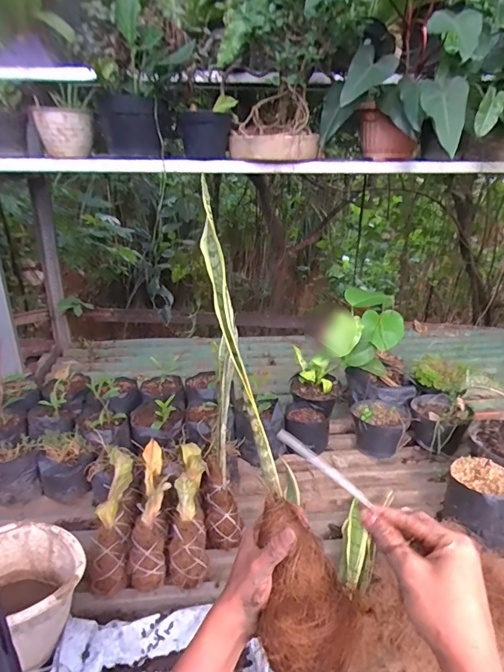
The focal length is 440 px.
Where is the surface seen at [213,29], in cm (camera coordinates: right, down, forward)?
(-12.0, -95.0, 136.0)

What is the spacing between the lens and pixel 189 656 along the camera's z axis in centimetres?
40.9

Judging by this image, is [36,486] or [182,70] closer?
[36,486]

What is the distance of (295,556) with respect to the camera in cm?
42.5

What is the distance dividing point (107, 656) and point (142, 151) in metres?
1.209

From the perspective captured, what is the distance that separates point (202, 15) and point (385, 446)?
4.721 feet

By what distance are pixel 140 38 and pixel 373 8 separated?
0.696 m

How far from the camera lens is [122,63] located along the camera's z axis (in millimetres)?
1242

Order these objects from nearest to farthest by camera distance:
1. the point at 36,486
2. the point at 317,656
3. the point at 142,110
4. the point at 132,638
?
the point at 317,656 < the point at 132,638 < the point at 36,486 < the point at 142,110

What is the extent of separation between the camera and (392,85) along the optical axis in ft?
3.842

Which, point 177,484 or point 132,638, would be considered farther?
point 177,484

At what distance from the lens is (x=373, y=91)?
1270 millimetres

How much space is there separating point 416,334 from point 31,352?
67.58 inches

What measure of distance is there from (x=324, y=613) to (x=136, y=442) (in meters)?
0.868

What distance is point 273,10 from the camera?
44.87 inches

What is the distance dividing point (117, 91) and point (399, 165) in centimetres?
84.8

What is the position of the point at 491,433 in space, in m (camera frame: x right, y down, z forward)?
(0.642, 0.261, 1.174)

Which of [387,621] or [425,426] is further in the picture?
[425,426]

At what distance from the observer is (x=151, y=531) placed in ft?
2.980

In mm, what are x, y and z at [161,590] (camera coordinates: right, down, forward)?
(-181, 507, 875)

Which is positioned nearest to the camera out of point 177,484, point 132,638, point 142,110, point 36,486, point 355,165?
point 132,638

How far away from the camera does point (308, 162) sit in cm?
130.1

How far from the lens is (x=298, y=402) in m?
1.382
